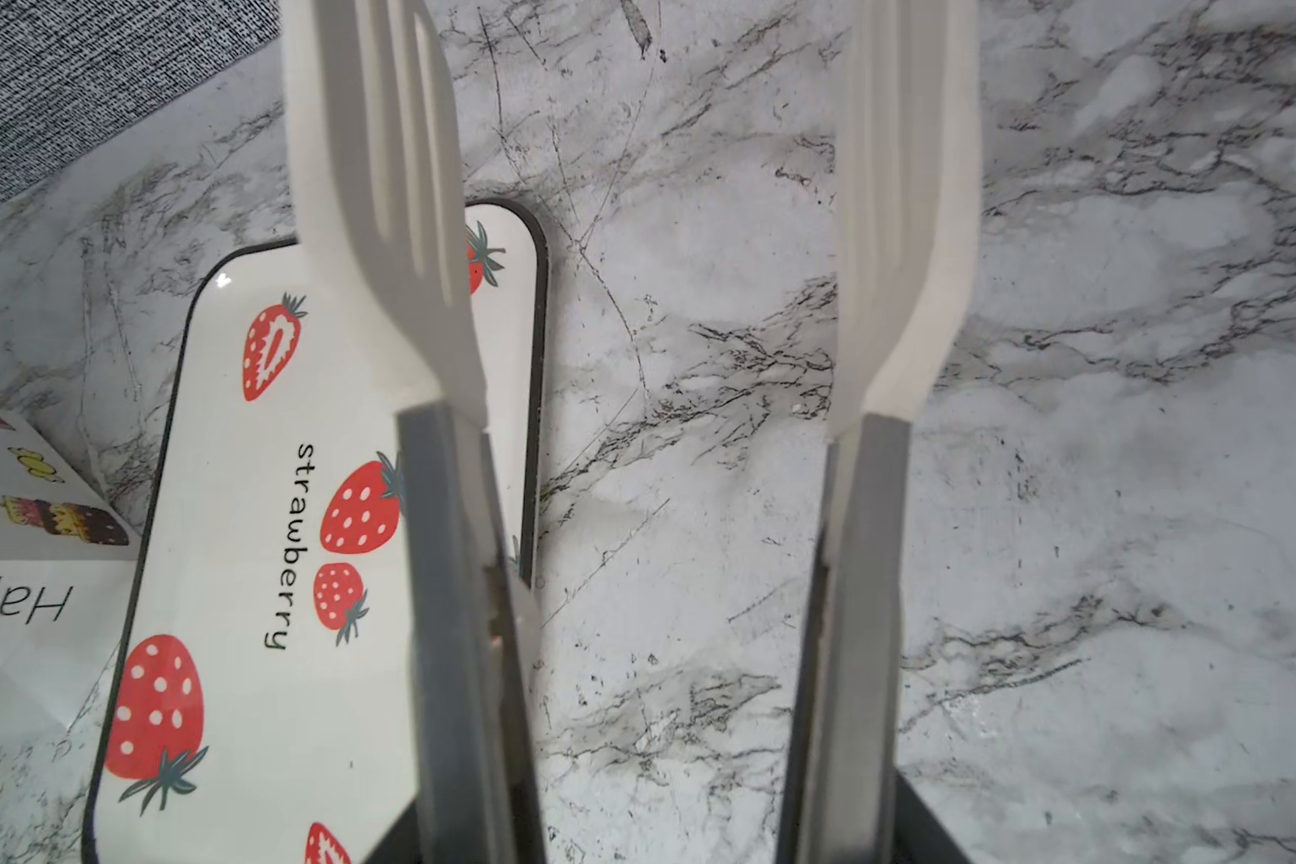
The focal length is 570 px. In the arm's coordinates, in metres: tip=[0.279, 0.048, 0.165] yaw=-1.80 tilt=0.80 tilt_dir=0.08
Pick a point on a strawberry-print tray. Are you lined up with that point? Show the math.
Strawberry-print tray: pixel (236, 504)
Spot straight below the gripper: (800, 668)
Gap right in the picture: about -0.334 m
Gap up in the picture: about 0.076 m
Picture right, in the arm's axes = (cos(yaw), sin(yaw)) = (cos(-1.80), sin(-1.80)) = (-0.227, -0.974)
Picture up, in the arm's axes = (-sin(yaw), cos(yaw)) = (0.974, -0.227)
Move = gap right * picture right + gap up * picture up = -0.334 * (-0.227, -0.974) + 0.076 * (0.974, -0.227) = (0.150, 0.308) m
New position = tip + move = (0.279, 0.048) + (0.150, 0.308) = (0.429, 0.356) m
Distance to move = sqrt(0.150^2 + 0.308^2) = 0.343 m
Lined up (within 0.02 m)? 0.343 >= 0.02, so no
